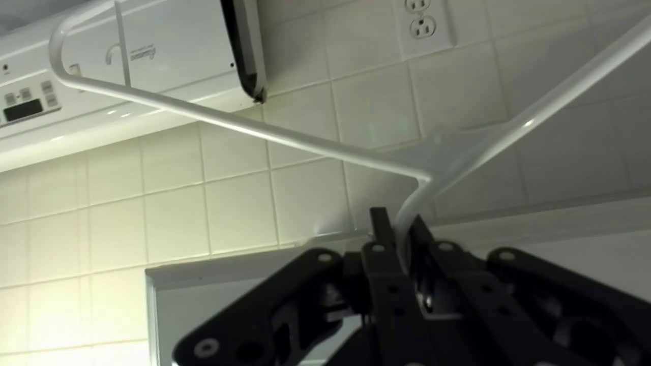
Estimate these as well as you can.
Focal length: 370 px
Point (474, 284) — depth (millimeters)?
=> 99 mm
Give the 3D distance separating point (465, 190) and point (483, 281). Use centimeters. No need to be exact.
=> 42 cm
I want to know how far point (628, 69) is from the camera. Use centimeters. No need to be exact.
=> 46 cm
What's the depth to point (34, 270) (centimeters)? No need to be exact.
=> 67 cm
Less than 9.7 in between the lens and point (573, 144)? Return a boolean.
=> False
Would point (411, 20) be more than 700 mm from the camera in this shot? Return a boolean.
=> False
